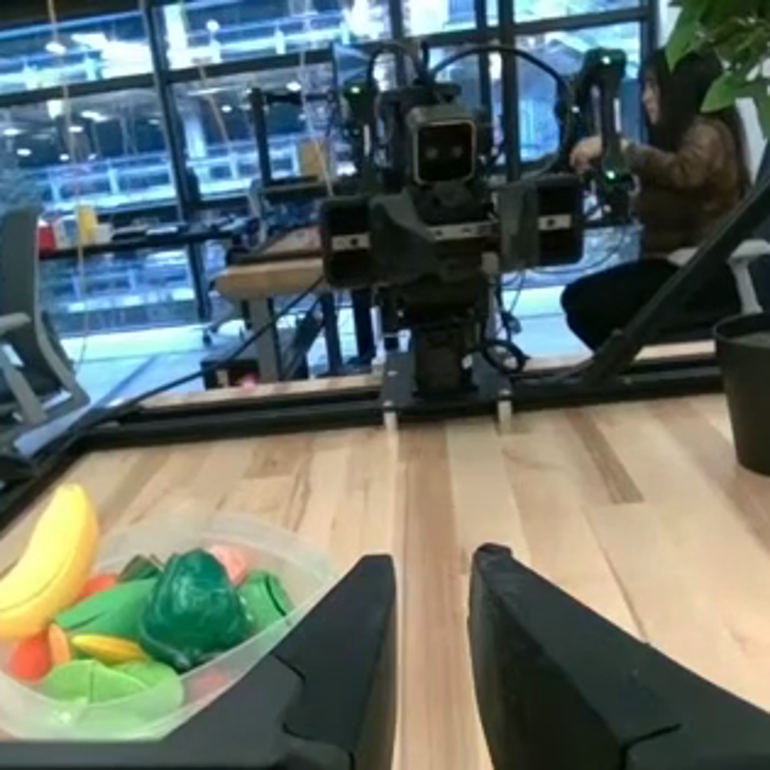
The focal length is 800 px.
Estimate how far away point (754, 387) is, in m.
0.523
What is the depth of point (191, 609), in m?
0.353
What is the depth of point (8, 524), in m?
0.641
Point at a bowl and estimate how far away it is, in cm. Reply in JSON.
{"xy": [140, 717], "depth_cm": 32.6}
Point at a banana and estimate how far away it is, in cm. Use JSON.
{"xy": [15, 607], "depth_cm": 38.3}
